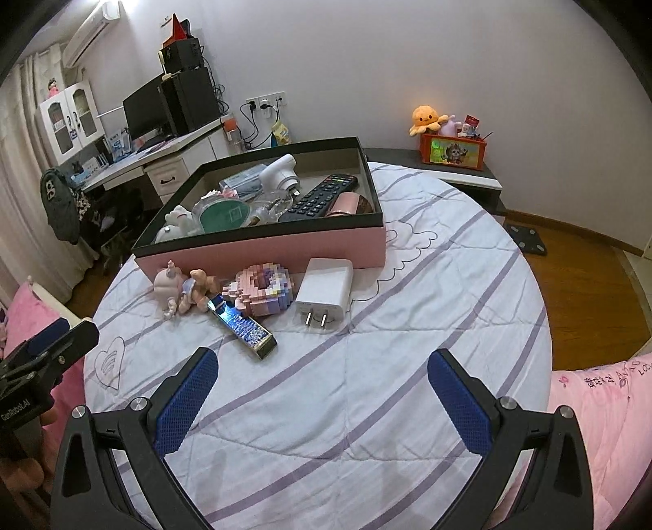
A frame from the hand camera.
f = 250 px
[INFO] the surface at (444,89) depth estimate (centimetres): 90.0
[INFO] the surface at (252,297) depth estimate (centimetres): 20.0
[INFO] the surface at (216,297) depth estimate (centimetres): 22.3
